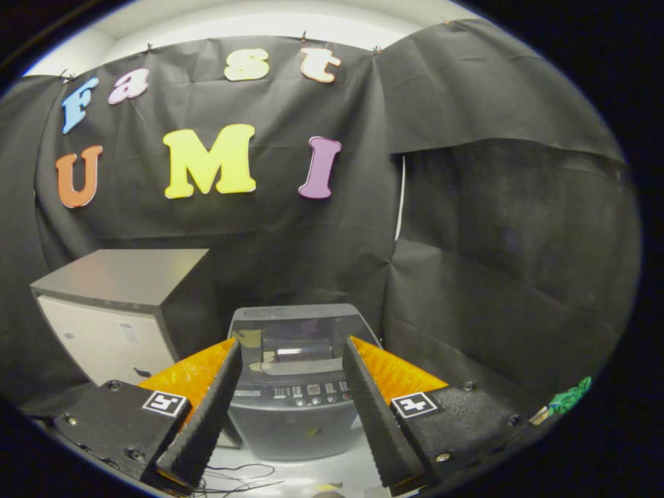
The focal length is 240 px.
### Tell me whether the surface at column 443, row 393 is closer to the camera than the surface at column 492, row 172. Return a boolean.
True

### the depth at the surface at column 196, row 232? Tell me briefly.
Roughly 78.3cm from the viewpoint.

### depth of the surface at column 427, row 172
Answer in a sentence.
The camera is 85.7cm from the surface at column 427, row 172.

### how far is it the surface at column 427, row 172 to the surface at column 196, row 232
Tell me briefly.
Approximately 93.0cm.

### checking depth order, the surface at column 428, row 309 or the surface at column 488, row 256 nearer the camera? Answer in a sentence.
The surface at column 488, row 256 is in front.

### Determine the distance from the surface at column 443, row 393 to the surface at column 488, row 256. Tell me briefly.
Looks like 80.7cm.

